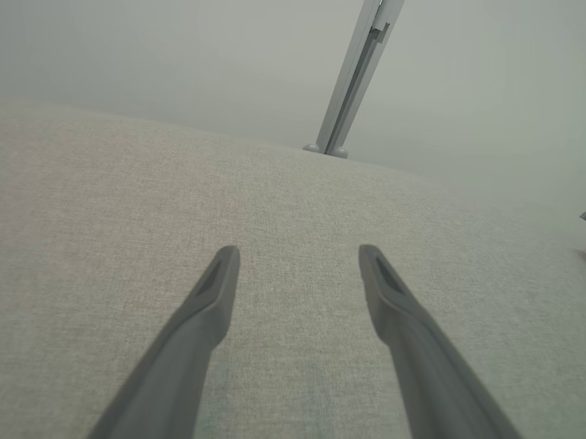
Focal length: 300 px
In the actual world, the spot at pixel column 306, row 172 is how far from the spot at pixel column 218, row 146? The spot at pixel column 306, row 172 and the spot at pixel column 218, row 146 sit about 9.8 centimeters from each other.
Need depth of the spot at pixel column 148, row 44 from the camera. The depth of the spot at pixel column 148, row 44 is 48.3 centimeters.
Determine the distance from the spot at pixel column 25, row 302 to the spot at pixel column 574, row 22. A string stretched from the spot at pixel column 25, row 302 to the spot at pixel column 574, row 22 would measure 90.2 centimeters.
